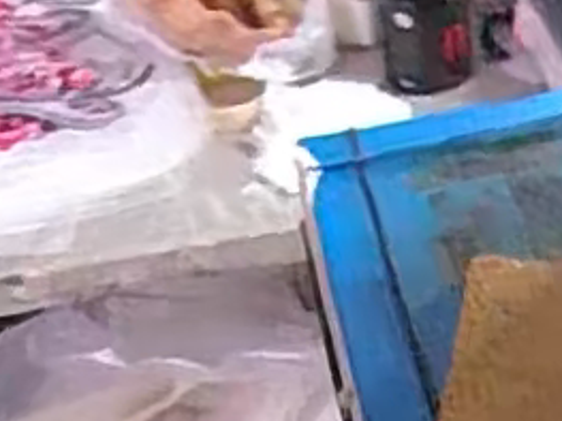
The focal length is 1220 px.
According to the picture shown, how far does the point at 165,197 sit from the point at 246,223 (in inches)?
3.19

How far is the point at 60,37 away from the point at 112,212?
27.8cm

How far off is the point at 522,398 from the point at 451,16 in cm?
63.8

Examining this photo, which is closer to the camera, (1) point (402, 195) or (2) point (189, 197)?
(1) point (402, 195)

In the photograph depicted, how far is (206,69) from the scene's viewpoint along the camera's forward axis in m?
1.13

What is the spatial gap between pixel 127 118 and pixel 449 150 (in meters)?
0.47

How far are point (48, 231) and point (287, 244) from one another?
0.20 m

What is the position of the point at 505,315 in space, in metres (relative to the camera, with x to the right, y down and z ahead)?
(0.113, 0.053, 0.607)

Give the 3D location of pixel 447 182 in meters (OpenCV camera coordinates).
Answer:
(0.098, -0.017, 0.717)

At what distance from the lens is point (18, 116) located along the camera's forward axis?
1160 millimetres

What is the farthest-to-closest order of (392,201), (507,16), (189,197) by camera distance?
(507,16) → (189,197) → (392,201)

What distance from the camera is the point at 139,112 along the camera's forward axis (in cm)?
113.8

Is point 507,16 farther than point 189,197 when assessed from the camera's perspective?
Yes

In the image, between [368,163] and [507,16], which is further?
[507,16]

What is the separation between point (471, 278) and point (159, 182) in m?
0.47

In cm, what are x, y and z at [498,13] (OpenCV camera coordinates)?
(20.9, -18.8, 116.9)

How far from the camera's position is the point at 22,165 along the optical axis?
1105 mm

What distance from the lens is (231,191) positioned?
103.0 cm

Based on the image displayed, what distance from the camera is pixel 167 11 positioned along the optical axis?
1.16 m

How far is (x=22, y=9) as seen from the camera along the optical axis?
4.304 ft

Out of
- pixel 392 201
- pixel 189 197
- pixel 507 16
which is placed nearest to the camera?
pixel 392 201

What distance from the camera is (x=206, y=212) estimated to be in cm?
101.4

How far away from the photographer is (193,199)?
1.04 meters
